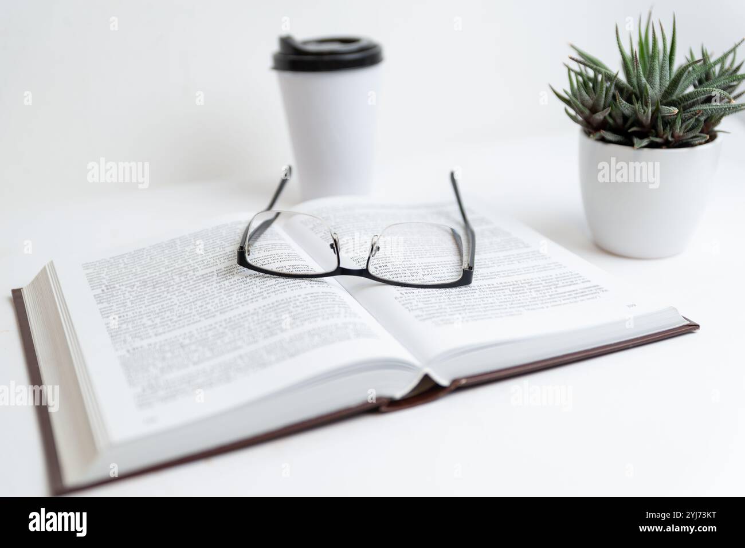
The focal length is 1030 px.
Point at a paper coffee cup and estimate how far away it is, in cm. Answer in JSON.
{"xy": [330, 111], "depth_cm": 70.0}
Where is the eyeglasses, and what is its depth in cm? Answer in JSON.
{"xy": [385, 253], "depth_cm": 59.2}
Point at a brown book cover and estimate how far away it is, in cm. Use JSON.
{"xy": [325, 419], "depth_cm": 48.2}
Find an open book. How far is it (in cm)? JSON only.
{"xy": [295, 339], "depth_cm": 49.5}
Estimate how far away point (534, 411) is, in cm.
50.1
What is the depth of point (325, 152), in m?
0.719
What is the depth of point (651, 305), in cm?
54.4
